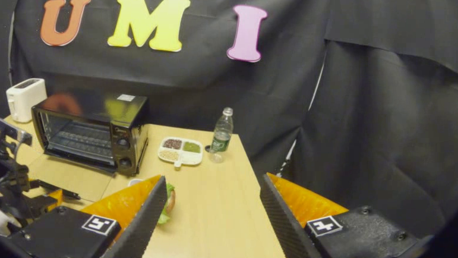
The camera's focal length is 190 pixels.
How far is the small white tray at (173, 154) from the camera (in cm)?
71.7
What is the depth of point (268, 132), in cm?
99.9
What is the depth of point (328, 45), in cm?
83.7
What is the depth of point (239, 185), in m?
0.567
